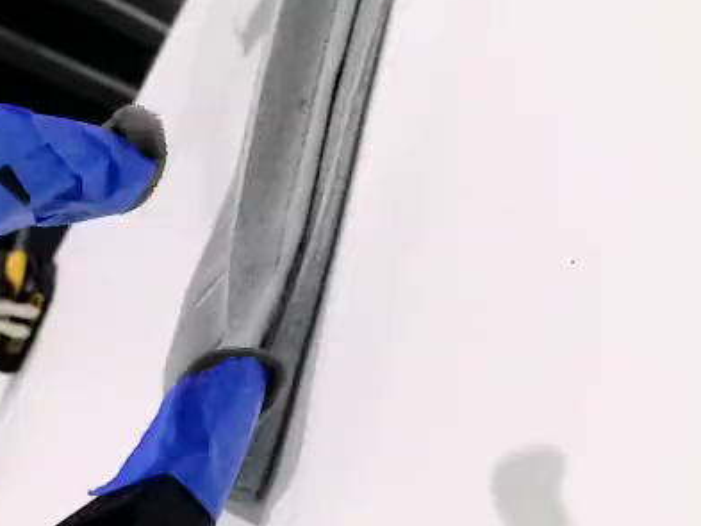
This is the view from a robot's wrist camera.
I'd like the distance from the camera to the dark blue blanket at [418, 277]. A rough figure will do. This photo doesn't show any dark blue blanket.
which is deeper the towel at [289, 197] or pixel [539, 489] The towel at [289, 197] is the more distant one.
